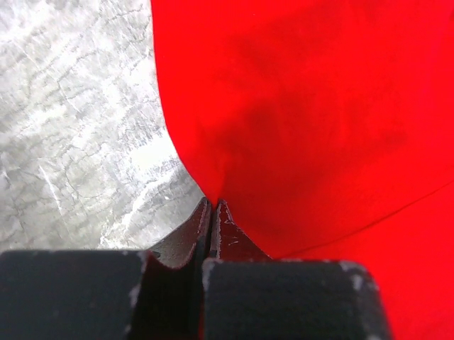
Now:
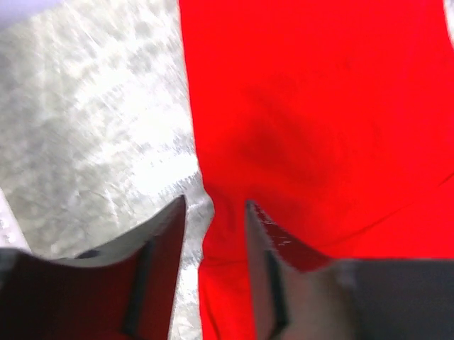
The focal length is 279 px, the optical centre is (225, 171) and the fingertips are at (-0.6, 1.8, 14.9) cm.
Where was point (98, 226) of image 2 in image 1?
[37, 213]
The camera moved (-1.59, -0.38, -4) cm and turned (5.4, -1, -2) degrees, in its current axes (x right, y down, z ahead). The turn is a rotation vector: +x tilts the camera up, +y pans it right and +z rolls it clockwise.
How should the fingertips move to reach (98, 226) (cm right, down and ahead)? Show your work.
Match in image 1: (37, 213)
Lens distortion: small
With the camera's turn undone = (37, 213) rotated by (-5.4, 1, 2) degrees = (39, 233)
Shift in x = 39 - 98 = -59 px
Pixels from centre = 39 - 225 = -186 px
Depth = (focal length * move right - pixels from centre * move ahead) / shift = (279 * (-1.59) - (-186) * (-4)) / (-59) = (-443.61 - 744) / (-59) = -1187.61 / (-59) = 20.1 cm
Right of the camera = (x - centre x) * depth / focal length = (98 - 225) * 20.1 / 279 = -9.1 cm
Down from the camera = (y - centre y) * depth / focal length = (226 - 171) * 20.1 / 279 = 4.0 cm
From the fingertips = (right, down, depth) - fingertips = (-9.1, 4.0, 20.1) - (-0.6, 1.8, 14.9) = (-8.5, 2.2, 5.2) cm
Would the fingertips close on that exact spot? no
